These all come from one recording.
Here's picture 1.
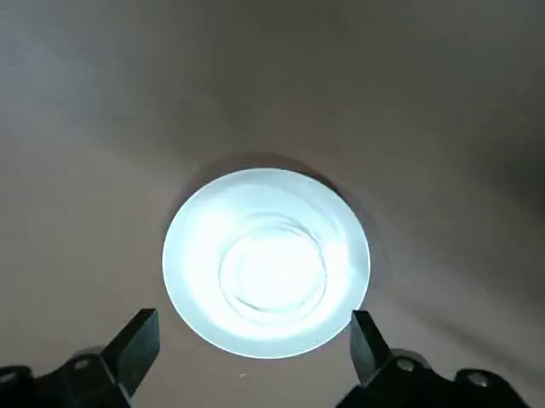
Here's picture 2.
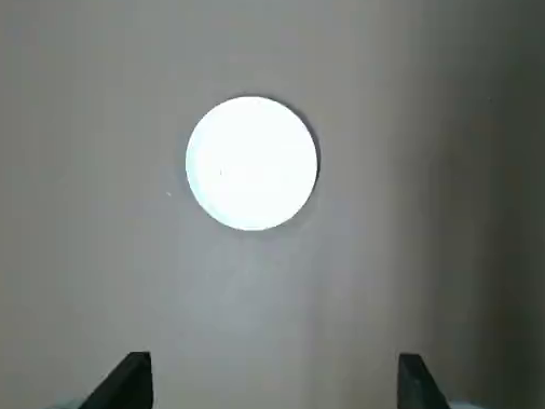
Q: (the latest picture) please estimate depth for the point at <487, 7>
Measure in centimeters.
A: 54.2
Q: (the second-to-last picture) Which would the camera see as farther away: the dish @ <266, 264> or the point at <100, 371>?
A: dish @ <266, 264>
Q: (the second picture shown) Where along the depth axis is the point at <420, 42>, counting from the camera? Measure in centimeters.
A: 55.7
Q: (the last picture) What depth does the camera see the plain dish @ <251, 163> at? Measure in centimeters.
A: 59.7
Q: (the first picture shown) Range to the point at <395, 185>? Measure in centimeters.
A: 28.7
